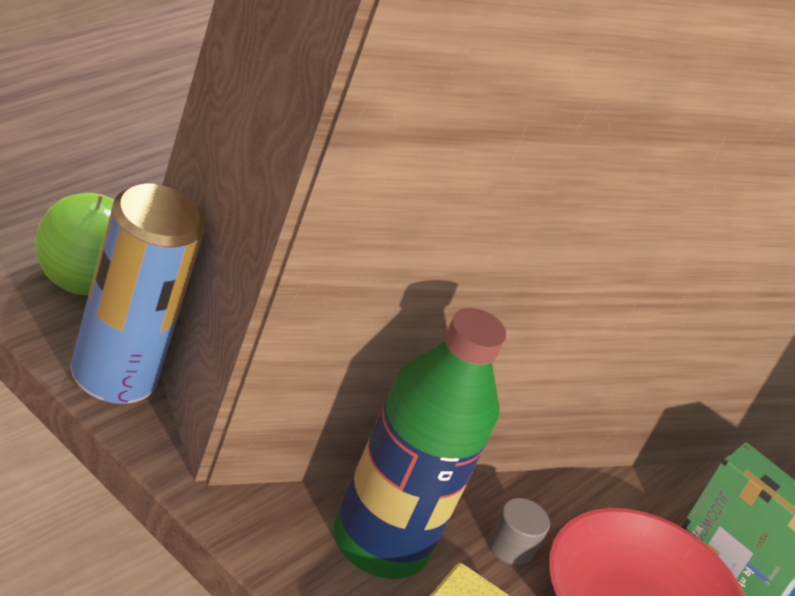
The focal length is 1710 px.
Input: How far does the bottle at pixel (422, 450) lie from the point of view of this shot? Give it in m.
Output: Approx. 0.921 metres.
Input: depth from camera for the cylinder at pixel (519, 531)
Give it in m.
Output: Approx. 1.008 metres.
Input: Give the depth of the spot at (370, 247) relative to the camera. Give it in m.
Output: Approx. 0.902 metres.
